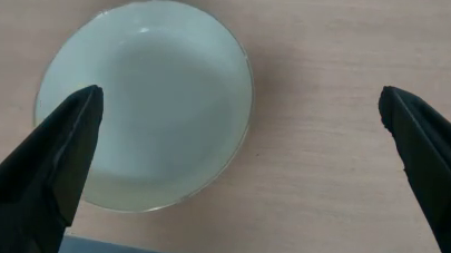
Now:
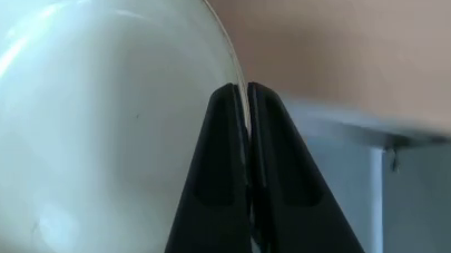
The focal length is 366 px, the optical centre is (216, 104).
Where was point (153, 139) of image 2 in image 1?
out of view
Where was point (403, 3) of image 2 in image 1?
[356, 175]
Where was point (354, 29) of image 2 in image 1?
[319, 199]
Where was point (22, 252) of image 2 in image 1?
out of view
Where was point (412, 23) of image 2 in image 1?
[365, 193]
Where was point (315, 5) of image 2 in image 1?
[283, 177]
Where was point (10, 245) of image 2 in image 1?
out of view
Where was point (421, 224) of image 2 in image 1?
out of view
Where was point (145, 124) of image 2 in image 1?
out of view
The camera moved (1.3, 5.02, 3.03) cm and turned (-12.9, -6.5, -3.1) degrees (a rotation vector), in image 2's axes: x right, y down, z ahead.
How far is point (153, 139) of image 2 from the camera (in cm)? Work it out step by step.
Match in image 1: out of view, so can't triangulate
Depth ≈ 15.2 cm
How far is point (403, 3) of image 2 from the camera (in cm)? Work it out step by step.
Match in image 1: (356, 175)
Lens distortion: small
With the camera's turn undone = (356, 175) rotated by (12.9, 6.5, 3.1) degrees = (401, 102)
Disparity in y = 102 - 3 = 99 px
Pixels from centre = 102 - 104 = -2 px
Depth = (focal length × move down - pixels from centre × move ahead) / disparity = (366 × 5.02 - (-2) × 3.03) / 99 = (1837.32 - (-6.06)) / 99 = 1843.38 / 99 = 18.6 cm
